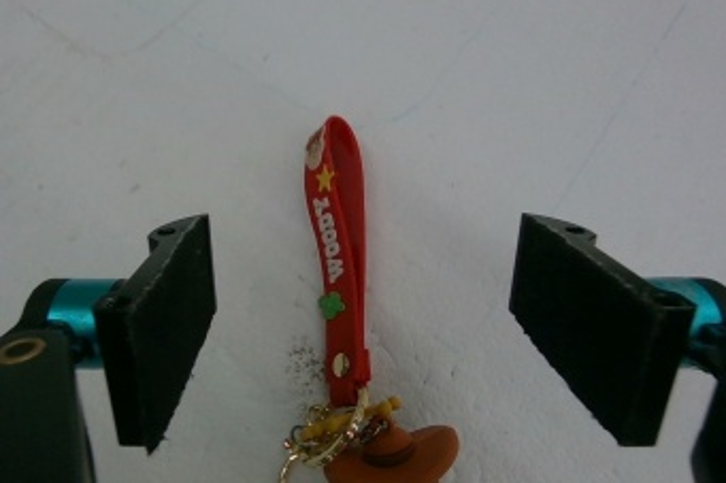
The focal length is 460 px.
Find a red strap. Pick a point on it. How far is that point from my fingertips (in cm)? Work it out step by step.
Where the fingertips would meet: at (351, 254), depth: about 11.2 cm
Red strap: at (335, 188), depth: about 17.2 cm
Ahead = object depth - fingertip depth = 17.2 - 11.2 = 6.0 cm
Right of the fingertips: about -0.1 cm
Down from the fingertips: about -2.1 cm
Distance = sqrt(ahead^2 + right^2 + down^2) = sqrt(6.0^2 + (-0.1)^2 + (-2.1)^2) = 6.4 cm
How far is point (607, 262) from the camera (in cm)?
8.0
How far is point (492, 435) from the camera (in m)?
0.15
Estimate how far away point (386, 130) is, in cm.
20.4
